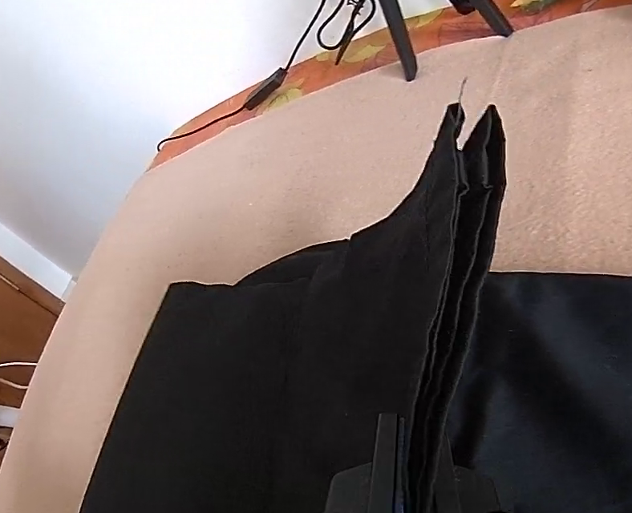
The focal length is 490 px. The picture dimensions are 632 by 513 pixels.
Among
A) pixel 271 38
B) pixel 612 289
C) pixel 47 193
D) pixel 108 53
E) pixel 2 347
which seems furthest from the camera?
pixel 2 347

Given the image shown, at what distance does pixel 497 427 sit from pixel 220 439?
0.416ft

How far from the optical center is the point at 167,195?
21.32 inches

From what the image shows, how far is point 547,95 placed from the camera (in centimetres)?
25.5

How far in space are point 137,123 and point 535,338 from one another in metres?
0.749

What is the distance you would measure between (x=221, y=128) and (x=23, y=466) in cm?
44.2

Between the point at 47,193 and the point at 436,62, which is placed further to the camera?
the point at 47,193

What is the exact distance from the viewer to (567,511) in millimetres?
125

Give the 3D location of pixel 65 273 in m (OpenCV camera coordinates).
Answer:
(-0.977, 0.044, 1.738)

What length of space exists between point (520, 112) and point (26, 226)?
1.590 m

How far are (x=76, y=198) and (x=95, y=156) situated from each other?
0.838 ft

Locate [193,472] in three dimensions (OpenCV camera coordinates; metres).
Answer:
(-0.062, 0.101, 0.215)

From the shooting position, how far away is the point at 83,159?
3.025ft

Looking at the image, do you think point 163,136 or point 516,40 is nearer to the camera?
point 516,40

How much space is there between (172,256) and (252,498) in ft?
0.923

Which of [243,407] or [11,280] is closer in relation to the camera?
[243,407]

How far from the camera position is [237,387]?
8.95 inches

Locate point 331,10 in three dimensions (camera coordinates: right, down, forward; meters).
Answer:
(0.007, -0.258, 0.472)

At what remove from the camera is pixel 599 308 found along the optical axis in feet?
0.486

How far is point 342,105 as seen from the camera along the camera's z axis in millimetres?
397

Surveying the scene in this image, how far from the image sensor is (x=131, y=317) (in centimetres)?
41.7

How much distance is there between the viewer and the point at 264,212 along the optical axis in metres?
0.364

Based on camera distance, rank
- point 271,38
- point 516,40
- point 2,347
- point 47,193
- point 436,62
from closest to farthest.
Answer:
point 516,40 < point 436,62 < point 271,38 < point 47,193 < point 2,347
